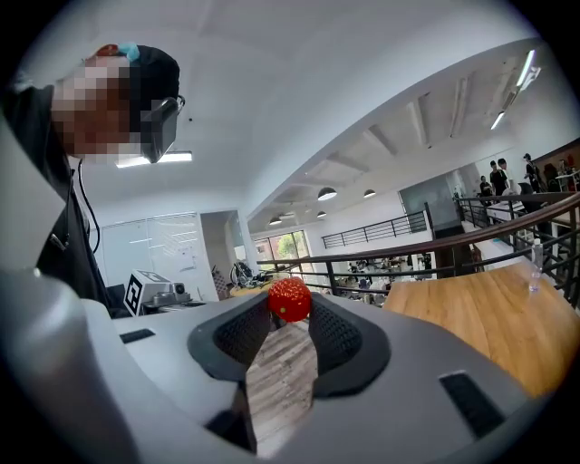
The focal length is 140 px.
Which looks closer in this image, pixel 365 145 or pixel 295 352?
pixel 295 352

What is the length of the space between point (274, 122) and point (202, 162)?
5.824 ft

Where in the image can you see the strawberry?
[290, 299]

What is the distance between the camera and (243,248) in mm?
2881

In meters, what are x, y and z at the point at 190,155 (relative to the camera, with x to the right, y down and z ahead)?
(-1.299, -0.980, 1.459)

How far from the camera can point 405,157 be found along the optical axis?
3834mm

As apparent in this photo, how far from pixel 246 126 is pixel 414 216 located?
6.034 m

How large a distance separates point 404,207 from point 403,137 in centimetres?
260.9

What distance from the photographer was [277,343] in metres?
1.421

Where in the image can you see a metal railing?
(453, 245)

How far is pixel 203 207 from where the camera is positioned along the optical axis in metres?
2.487

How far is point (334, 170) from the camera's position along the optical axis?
4605 millimetres

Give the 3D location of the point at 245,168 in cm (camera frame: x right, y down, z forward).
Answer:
(-92.9, -129.4, 267.5)

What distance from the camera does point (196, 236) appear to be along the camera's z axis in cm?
229.9

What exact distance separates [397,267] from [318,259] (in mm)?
7148

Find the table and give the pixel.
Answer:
(481, 309)

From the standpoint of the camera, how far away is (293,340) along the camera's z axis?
1.431m

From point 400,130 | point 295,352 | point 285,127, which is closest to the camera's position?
point 295,352

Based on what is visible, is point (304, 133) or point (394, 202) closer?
point (304, 133)

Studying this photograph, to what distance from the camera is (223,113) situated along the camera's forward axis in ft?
5.417
